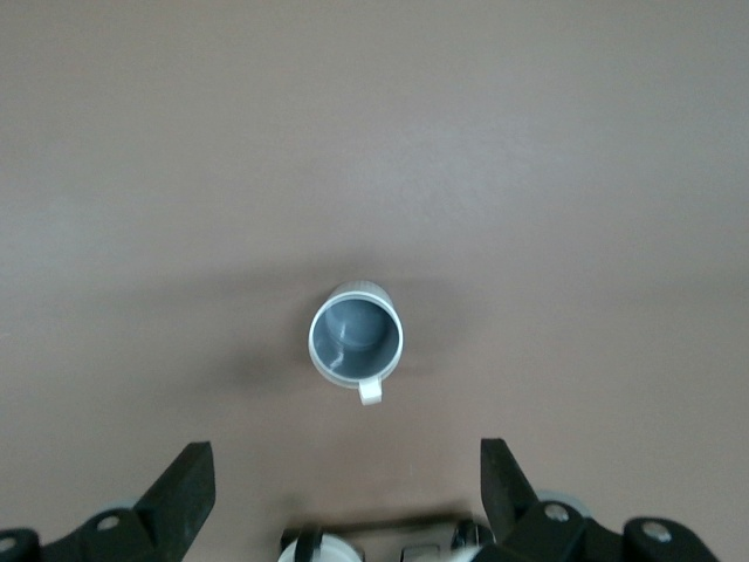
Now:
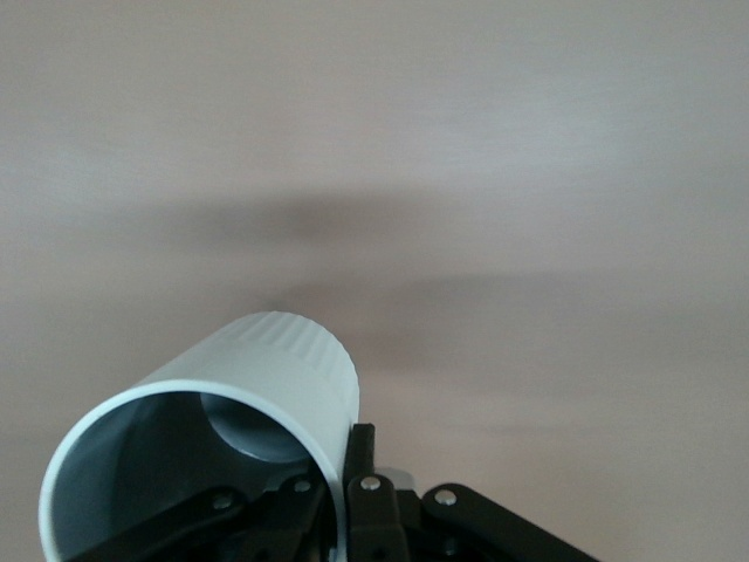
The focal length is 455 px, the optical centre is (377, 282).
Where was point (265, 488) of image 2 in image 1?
moved
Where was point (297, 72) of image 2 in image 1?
[203, 143]
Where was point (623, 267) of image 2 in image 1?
[405, 243]
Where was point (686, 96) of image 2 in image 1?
[422, 144]
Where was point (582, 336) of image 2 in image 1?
[389, 287]
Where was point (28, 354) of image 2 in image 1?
[33, 334]
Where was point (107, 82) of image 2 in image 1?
[87, 155]
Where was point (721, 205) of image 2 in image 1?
[453, 202]
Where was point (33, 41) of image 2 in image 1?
[40, 134]
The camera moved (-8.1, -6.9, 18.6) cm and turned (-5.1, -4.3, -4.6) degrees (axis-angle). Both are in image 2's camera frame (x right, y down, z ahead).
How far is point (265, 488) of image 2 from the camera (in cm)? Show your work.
Same point in image 1: it moved, so can't triangulate
Depth by eye ≈ 19.6 cm
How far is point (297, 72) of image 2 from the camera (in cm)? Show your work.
Same point in image 1: (203, 143)
Lens distortion: small
Without the rotation = (203, 143) rotated by (5.1, 4.3, 4.6) degrees = (249, 89)
Parallax in x = 249 - 297 = -48 px
Pixels from centre = 249 - 377 = -128 px
Depth = (focal length × move right - pixels from centre × move ahead) / parallax = (455 × (-8.1) - (-128) × 18.6) / (-48) = (-3685.5 - (-2380.8)) / (-48) = -1304.7 / (-48) = 27.2 cm
